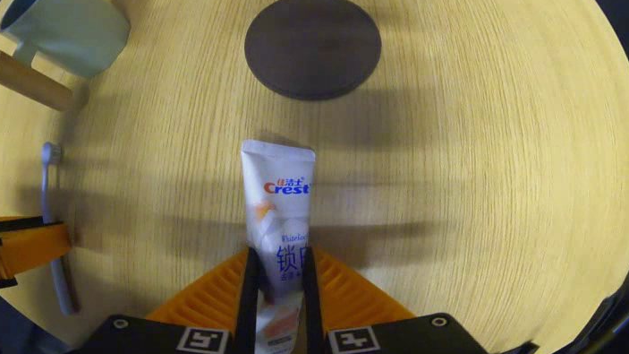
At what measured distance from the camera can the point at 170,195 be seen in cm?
15.1

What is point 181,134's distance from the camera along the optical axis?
15.2 centimetres

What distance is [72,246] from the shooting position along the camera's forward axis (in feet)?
0.517

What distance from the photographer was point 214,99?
0.498 ft

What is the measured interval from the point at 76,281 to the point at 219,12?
10.28 inches

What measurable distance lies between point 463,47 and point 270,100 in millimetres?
128

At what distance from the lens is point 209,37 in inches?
6.05

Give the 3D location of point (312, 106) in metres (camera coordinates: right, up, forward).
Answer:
(0.000, 0.043, 0.150)

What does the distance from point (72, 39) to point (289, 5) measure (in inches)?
5.78

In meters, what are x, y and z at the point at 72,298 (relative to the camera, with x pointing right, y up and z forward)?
(-0.194, -0.133, 0.158)

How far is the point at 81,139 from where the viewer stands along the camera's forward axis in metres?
0.156

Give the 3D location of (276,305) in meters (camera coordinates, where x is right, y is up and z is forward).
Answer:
(-0.016, -0.075, 0.133)

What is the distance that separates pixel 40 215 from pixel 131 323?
0.189 meters

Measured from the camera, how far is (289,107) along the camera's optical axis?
150 mm

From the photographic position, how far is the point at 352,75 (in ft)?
0.473

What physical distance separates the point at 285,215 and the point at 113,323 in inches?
3.61

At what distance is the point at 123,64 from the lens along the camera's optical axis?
0.157 meters

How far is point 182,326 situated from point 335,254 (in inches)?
3.60
